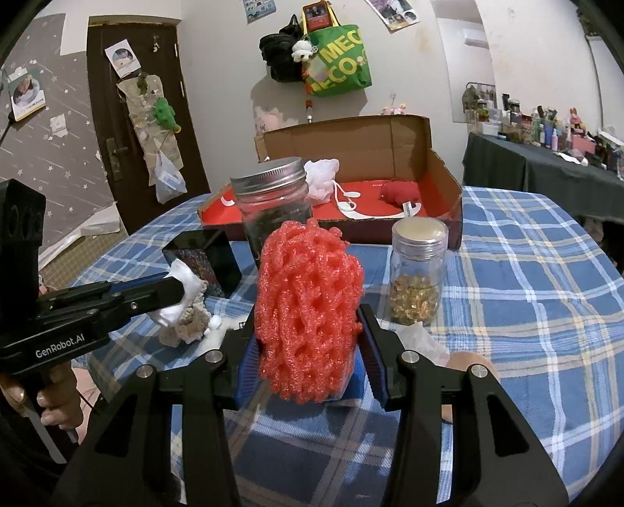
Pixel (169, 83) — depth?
approx. 120.4 cm
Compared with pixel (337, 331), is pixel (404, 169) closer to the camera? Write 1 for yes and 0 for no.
0
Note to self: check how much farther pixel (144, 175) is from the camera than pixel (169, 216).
approx. 62.7 cm
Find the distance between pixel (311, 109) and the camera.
approx. 123.3 cm
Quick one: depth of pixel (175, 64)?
approx. 120.0 cm
